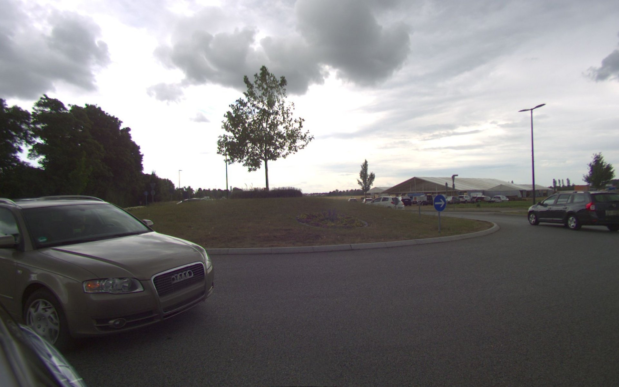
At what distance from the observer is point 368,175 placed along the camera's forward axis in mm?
38481

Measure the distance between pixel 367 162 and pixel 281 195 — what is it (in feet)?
75.3

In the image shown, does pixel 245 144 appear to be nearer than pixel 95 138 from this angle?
Yes

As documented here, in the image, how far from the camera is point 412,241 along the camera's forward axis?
9.23 meters

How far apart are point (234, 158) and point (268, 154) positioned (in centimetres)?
205

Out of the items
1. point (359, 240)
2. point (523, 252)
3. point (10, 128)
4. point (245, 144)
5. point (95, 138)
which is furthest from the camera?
point (95, 138)

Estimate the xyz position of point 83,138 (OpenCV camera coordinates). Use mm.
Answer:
(-26176, -6229, 38113)

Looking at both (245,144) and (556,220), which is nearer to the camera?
(556,220)

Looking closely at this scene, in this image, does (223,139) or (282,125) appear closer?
(282,125)

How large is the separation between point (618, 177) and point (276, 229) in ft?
144

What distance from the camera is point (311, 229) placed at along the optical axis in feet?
34.4

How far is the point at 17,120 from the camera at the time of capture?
34501mm

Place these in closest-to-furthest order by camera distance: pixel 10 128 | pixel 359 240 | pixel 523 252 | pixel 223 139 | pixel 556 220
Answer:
pixel 523 252
pixel 359 240
pixel 556 220
pixel 223 139
pixel 10 128

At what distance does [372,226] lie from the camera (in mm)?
11452

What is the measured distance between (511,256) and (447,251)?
132 cm

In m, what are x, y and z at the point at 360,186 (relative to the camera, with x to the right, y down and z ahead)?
(6.76, -0.69, 38.59)

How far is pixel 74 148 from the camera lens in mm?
35049

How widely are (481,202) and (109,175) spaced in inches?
2026

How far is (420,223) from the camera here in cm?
1279

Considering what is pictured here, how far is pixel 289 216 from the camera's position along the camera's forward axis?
472 inches

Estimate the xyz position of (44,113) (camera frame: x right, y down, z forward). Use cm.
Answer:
(-2914, -857, 3595)

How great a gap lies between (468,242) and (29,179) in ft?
125

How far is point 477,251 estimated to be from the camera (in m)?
7.77
